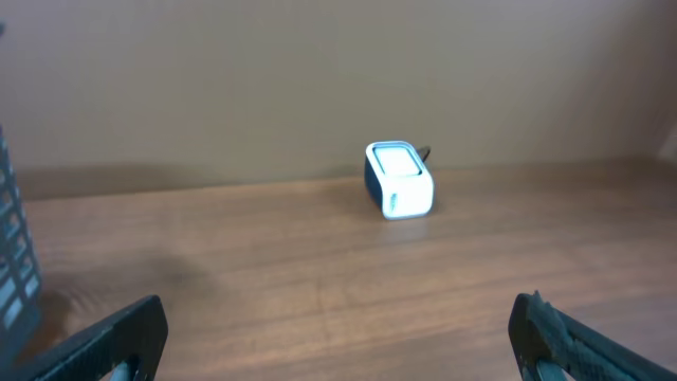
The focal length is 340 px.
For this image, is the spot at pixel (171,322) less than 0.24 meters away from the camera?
No
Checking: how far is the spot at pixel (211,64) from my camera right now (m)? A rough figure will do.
About 0.54 meters
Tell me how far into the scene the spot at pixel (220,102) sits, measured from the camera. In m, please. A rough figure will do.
About 0.58 meters
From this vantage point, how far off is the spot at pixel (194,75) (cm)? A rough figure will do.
About 55 centimeters
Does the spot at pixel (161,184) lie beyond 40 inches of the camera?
No
